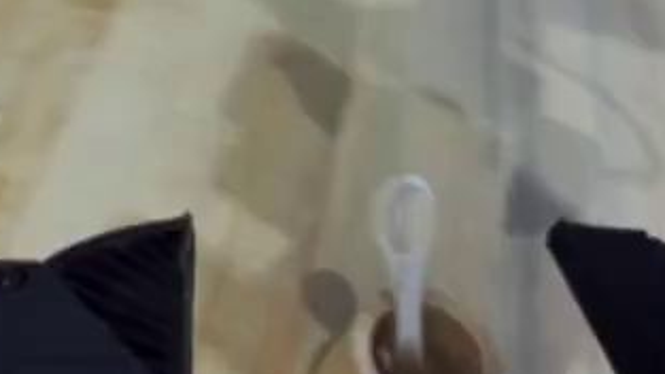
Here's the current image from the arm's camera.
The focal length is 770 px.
i need the depth for the spot at pixel <311, 292>
[millimetres] No need to be exact. -> 363 millimetres
distance camera the spot at pixel <173, 115>
[millimetres] No need to be exact. -> 398 millimetres
Which one is farther, camera-wise: the spot at pixel <532, 275> or the spot at pixel <389, 355>? -> the spot at pixel <532, 275>
